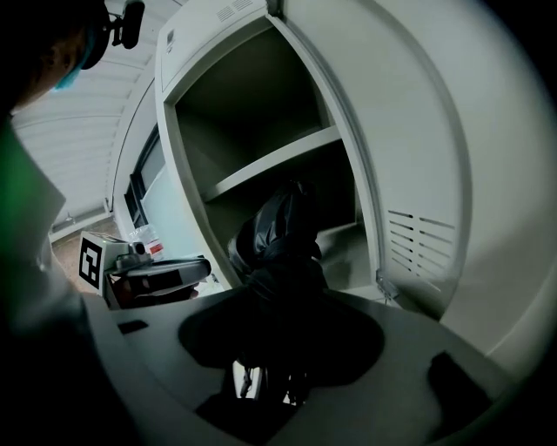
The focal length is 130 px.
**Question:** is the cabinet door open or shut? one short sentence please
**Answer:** the cabinet door is open.

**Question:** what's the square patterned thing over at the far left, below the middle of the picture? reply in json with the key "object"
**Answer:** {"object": "black and white square marker"}

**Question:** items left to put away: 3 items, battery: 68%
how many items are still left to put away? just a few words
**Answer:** 3 items

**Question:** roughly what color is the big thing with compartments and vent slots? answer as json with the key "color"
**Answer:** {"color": "off-white"}

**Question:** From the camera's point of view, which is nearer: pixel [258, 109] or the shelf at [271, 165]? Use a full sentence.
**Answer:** Between pixel [258, 109] and the shelf at [271, 165], the one more in the foreground is the shelf at [271, 165].

